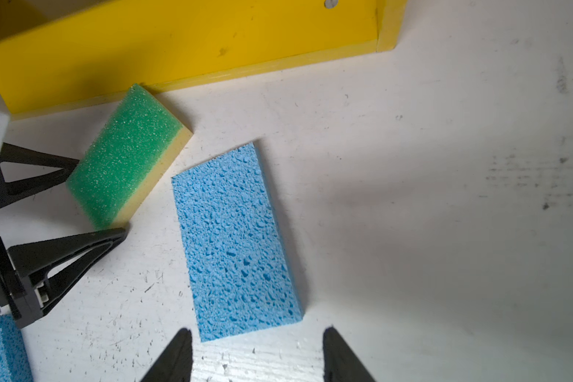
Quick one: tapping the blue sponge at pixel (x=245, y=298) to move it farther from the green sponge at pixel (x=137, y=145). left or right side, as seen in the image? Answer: left
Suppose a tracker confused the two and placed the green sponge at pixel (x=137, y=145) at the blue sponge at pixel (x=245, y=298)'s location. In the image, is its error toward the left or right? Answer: right
